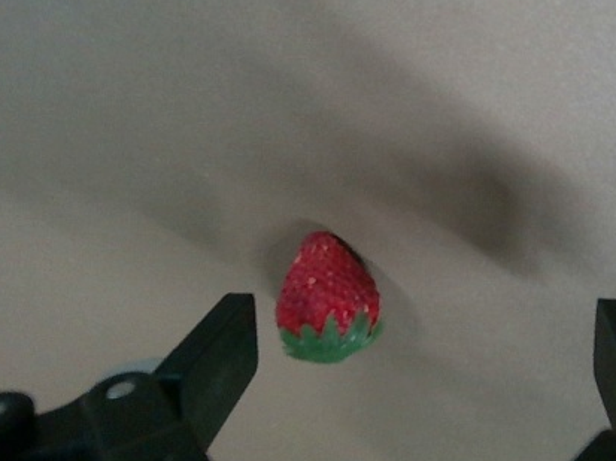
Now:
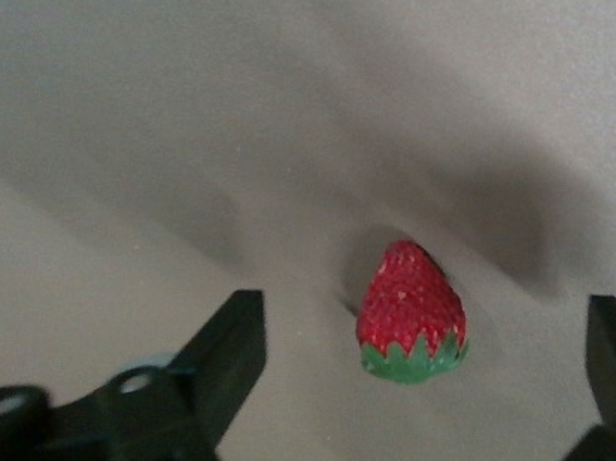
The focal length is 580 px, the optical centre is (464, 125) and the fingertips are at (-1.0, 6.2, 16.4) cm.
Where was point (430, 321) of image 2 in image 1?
[339, 303]
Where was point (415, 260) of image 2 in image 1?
[327, 248]
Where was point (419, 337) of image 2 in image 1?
[329, 318]
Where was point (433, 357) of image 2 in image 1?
[344, 335]
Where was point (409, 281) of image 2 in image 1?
[320, 267]
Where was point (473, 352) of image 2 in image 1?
[392, 330]
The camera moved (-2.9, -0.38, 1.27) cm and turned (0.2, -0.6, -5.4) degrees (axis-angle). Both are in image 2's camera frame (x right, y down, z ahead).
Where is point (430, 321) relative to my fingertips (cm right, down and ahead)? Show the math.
Match in image 1: (339, 303)
Lens distortion: small
Without the rotation = (339, 303) rotated by (-0.2, 0.6, 5.4) degrees = (329, 293)
Disparity in x = 329 − 430 = -101 px
Pixels from centre = 329 − 464 = -135 px
Depth = (focal length × move right − pixels from centre × move ahead) ÷ disparity = (580 × (-2.9) − (-135) × 1.27) ÷ (-101) = (-1682 − (-171.45)) ÷ (-101) = -1510.55 ÷ (-101) = 15.0 cm
Right of the camera = (x − centre x) × depth ÷ focal length = (430 − 464) × 15.0 ÷ 580 = -0.9 cm
Down from the camera = (y − centre y) × depth ÷ focal length = (321 − 125) × 15.0 ÷ 580 = 5.1 cm
From the fingertips = (right, down, depth) − fingertips = (-0.9, 5.1, 15.0) − (-1.0, 6.2, 16.4) = (0.1, -1.1, -1.4) cm
Between the fingers? maybe
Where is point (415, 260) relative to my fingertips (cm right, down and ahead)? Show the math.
Match in image 1: (327, 248)
Lens distortion: small
Without the rotation = (327, 248) rotated by (-0.2, 0.6, 5.4) degrees = (322, 237)
Disparity in x = 322 − 415 = -93 px
Pixels from centre = 322 − 464 = -142 px
Depth = (focal length × move right − pixels from centre × move ahead) ÷ disparity = (580 × (-2.9) − (-142) × 1.27) ÷ (-93) = (-1682 − (-180.34)) ÷ (-93) = -1501.66 ÷ (-93) = 16.1 cm
Right of the camera = (x − centre x) × depth ÷ focal length = (415 − 464) × 16.1 ÷ 580 = -1.4 cm
Down from the camera = (y − centre y) × depth ÷ focal length = (260 − 125) × 16.1 ÷ 580 = 3.7 cm
From the fingertips = (right, down, depth) − fingertips = (-1.4, 3.7, 16.1) − (-1.0, 6.2, 16.4) = (-0.4, -2.5, -0.3) cm
Between the fingers? no
